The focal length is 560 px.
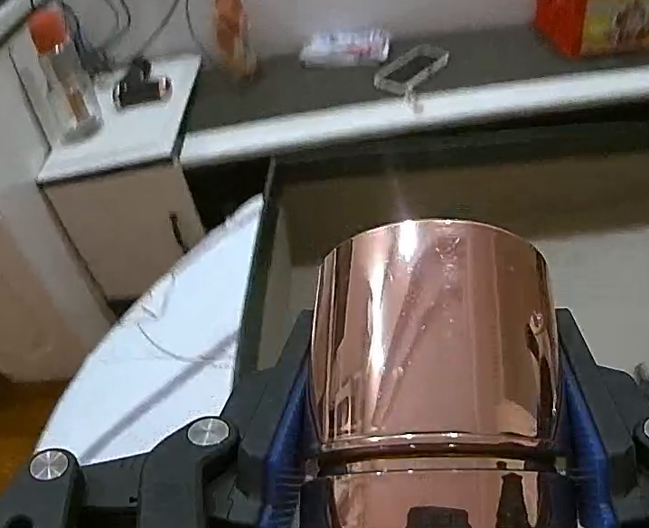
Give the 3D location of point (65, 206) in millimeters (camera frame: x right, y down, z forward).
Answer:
(-513, -94, 1009)

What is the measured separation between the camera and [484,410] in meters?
0.077

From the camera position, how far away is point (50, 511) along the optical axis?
0.065 meters

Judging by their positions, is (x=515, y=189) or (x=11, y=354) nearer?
(x=515, y=189)

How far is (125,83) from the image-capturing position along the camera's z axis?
107.1cm

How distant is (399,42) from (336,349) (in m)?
1.193

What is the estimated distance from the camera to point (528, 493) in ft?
0.236

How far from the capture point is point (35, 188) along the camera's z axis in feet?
3.164

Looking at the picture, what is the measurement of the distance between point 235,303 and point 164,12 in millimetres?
1036

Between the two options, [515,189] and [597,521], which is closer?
[597,521]

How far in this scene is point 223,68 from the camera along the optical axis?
1184 mm

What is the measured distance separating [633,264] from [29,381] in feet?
4.275

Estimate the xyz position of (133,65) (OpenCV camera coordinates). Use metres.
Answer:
(-0.437, -0.416, 1.127)

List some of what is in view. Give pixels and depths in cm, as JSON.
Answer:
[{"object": "low dark bench", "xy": [462, 89], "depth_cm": 97.8}, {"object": "shiny rose-gold metal cup", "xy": [435, 364], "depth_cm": 8.1}, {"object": "dark-framed tray", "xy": [272, 221], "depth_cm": 27.6}]

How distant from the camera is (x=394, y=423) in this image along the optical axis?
7.7 centimetres

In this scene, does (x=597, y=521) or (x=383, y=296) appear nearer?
(x=597, y=521)

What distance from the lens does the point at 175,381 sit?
0.268m

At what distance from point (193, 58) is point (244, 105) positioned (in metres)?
0.233
